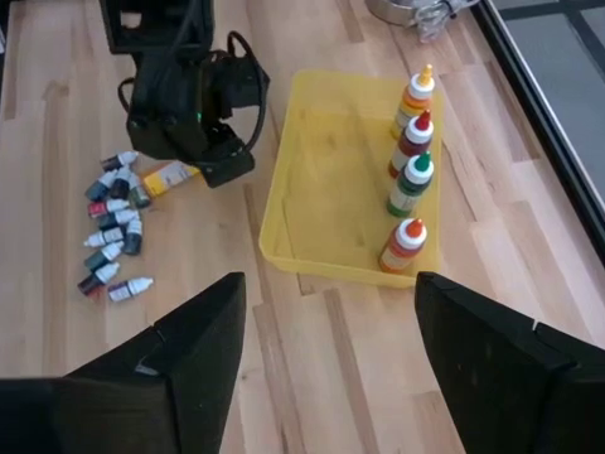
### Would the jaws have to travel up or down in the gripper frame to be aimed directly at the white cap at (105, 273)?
down

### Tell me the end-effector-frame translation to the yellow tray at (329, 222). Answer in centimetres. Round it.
3 centimetres to the right / 12 centimetres down / 38 centimetres forward

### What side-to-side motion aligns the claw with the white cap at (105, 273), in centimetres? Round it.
23 centimetres to the left

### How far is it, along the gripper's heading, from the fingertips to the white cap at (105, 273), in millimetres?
318 millimetres

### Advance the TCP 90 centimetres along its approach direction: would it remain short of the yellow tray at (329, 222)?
no

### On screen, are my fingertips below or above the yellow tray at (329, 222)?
below

